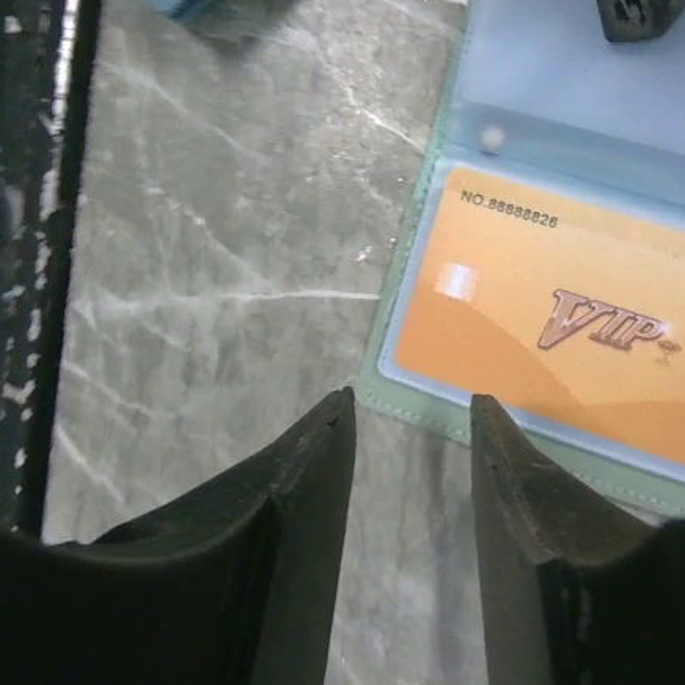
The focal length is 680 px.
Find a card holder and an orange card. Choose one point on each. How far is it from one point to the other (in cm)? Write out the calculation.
Card holder: pixel (637, 186), depth ~ 16.7 cm
Orange card: pixel (586, 313), depth ~ 17.1 cm
Difference in the image plane ~ 3.3 cm
Depth difference = 17.1 - 16.7 = 0.4 cm
Distance = sqrt(difference in the image plane**2 + depth difference**2) = sqrt(3.3**2 + 0.4**2) = 3.3 cm
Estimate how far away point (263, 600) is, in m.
0.068
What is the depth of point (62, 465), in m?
0.212
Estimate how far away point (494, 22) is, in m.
0.166
